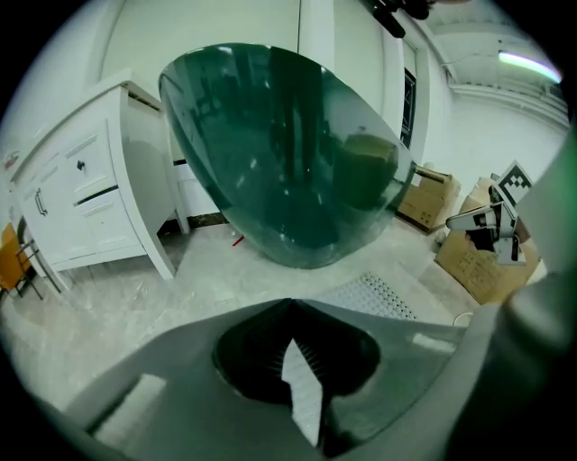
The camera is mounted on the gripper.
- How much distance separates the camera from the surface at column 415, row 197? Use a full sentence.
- From the lens, the surface at column 415, row 197 is about 37.0in away.
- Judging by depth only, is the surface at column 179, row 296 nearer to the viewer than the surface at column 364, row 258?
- Yep.
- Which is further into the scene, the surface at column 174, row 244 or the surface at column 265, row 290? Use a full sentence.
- Depth comparison of the surface at column 174, row 244 and the surface at column 265, row 290: the farther is the surface at column 174, row 244.
